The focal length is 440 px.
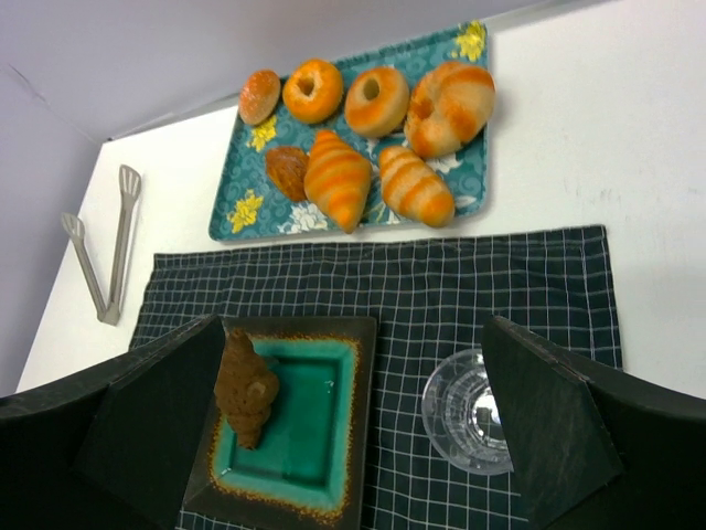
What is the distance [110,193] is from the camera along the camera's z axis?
30.89 inches

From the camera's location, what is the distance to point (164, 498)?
0.107m

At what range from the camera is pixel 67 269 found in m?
0.760

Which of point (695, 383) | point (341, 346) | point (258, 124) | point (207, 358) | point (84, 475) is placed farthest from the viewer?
point (258, 124)

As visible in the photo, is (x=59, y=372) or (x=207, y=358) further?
(x=59, y=372)

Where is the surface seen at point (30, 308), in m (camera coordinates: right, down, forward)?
(-0.566, 0.081, 0.762)

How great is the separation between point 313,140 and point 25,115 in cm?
57.1

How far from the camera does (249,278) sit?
1.814 ft

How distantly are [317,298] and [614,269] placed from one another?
0.295 meters

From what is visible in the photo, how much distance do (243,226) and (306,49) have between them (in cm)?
27.4

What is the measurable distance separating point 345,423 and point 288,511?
0.097 m

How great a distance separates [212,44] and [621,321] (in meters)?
0.634

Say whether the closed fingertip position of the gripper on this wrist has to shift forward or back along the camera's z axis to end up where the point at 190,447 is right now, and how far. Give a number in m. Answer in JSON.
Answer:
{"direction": "back", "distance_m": 0.027}

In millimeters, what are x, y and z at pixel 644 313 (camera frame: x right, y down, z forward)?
(239, 40, 347)

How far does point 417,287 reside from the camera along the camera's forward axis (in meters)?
0.444

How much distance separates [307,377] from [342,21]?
458mm

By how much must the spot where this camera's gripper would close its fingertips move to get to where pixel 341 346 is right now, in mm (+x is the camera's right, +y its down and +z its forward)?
(-8, 64, 298)

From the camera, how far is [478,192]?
1.479 ft

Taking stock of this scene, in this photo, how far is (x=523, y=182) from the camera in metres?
0.436

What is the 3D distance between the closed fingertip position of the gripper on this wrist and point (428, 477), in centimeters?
28.4

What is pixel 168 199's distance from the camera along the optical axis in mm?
697

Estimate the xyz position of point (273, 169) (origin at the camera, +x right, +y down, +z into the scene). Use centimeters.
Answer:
(-9.9, -12.2, 56.6)

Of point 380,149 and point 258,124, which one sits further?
point 258,124

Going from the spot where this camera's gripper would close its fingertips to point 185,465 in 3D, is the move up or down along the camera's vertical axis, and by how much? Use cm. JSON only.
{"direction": "down", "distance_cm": 3.5}

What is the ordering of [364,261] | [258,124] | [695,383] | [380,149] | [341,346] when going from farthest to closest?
[258,124]
[380,149]
[364,261]
[341,346]
[695,383]

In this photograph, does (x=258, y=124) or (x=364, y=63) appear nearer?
(x=364, y=63)

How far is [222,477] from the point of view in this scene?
1.496 feet
